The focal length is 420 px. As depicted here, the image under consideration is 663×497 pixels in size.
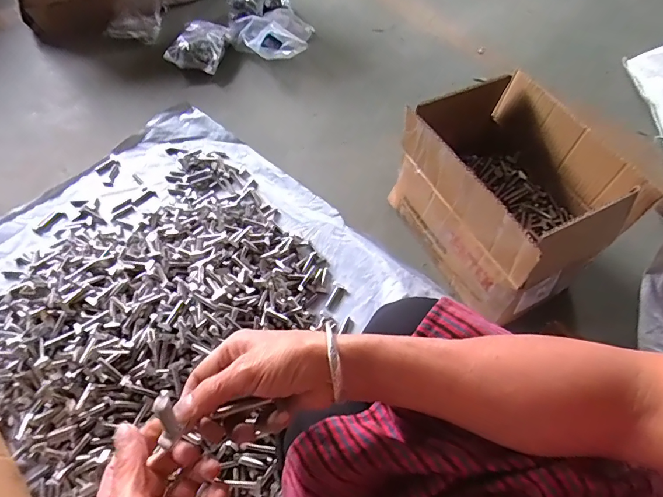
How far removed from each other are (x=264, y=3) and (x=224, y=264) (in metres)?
0.920

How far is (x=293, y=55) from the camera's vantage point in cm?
115.8

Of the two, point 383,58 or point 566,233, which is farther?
point 383,58

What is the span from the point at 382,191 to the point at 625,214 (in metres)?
0.479

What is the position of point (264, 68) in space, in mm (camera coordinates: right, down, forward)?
(-184, -500, 1175)

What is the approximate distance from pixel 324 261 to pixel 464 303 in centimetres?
28.2

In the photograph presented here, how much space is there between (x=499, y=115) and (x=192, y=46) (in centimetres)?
83.5

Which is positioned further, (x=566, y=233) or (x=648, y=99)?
(x=648, y=99)

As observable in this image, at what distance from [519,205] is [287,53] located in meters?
0.798

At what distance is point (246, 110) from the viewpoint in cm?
110.4

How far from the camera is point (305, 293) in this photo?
796 mm

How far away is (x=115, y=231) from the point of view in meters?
0.887

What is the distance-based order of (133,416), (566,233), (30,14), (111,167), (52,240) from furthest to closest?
(30,14) > (111,167) > (52,240) > (133,416) > (566,233)

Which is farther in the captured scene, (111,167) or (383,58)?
(383,58)

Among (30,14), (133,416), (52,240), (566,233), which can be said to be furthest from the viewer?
(30,14)

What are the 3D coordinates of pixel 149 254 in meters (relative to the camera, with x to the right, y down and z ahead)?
(-0.336, 0.010, 0.793)

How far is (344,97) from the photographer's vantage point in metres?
1.094

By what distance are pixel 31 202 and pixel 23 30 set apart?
0.676 metres

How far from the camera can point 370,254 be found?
0.856 metres

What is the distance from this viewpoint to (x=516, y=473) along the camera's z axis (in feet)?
0.996

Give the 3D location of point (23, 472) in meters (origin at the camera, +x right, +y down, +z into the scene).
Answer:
(-0.464, 0.339, 0.655)

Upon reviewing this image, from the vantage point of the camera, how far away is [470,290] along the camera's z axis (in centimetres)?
73.9

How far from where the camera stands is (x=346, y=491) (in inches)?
12.76
